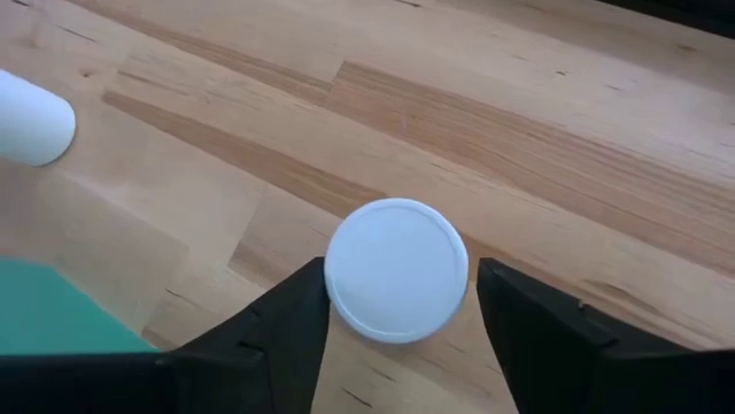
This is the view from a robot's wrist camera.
<question>What's the as-the-crow-flies distance from the point at (424,300) to the round white cap at (343,301) (m)? No need to be exact. Format: JSON</question>
<answer>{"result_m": 0.02}</answer>
<question>Between the point at (347,36) and the round white cap at (343,301), which is at greater depth? Format: JSON</question>
<answer>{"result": "point at (347,36)"}</answer>
<question>the depth at the point at (198,257) (m)? No need to be exact. Format: JSON</question>
<answer>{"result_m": 0.17}</answer>
<question>So how far away from us is the point at (503,316) in this picture (m)? No need to be exact. Format: JSON</question>
<answer>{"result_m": 0.09}</answer>
